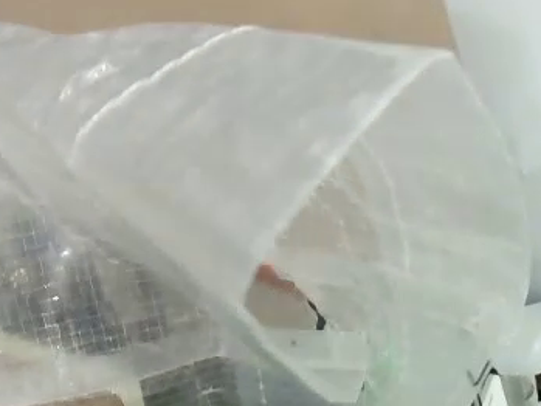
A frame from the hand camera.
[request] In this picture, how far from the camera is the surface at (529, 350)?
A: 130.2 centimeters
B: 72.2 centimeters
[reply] B
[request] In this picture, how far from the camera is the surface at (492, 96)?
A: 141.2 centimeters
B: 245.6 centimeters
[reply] A
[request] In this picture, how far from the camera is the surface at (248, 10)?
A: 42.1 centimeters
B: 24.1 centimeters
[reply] A
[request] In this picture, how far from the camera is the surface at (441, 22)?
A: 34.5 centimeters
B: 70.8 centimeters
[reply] B
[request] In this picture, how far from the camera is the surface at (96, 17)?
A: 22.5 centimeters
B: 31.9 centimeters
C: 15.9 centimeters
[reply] B
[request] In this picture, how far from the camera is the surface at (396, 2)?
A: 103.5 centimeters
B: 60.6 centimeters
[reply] B
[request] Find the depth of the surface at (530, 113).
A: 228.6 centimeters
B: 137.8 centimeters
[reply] B
